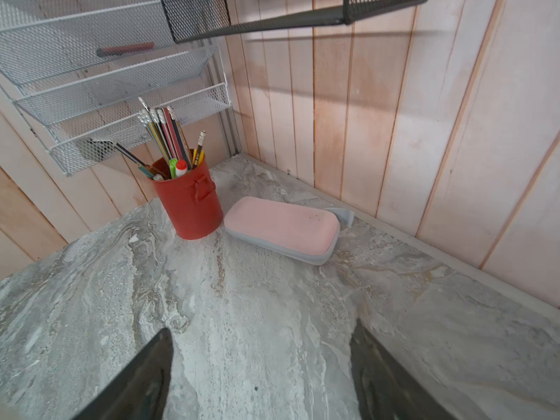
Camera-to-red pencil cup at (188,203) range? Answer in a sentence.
I'd estimate 36.0 centimeters.

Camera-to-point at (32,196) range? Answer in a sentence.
I'd estimate 42.3 centimeters.

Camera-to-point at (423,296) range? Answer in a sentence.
I'd estimate 27.9 centimeters.

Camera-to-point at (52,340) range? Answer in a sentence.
I'd estimate 29.4 centimeters.

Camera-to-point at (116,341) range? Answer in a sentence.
I'd estimate 28.3 centimeters.

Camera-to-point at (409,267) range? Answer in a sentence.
I'd estimate 30.8 centimeters.

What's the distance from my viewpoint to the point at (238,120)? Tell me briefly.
60.3 centimeters or so.

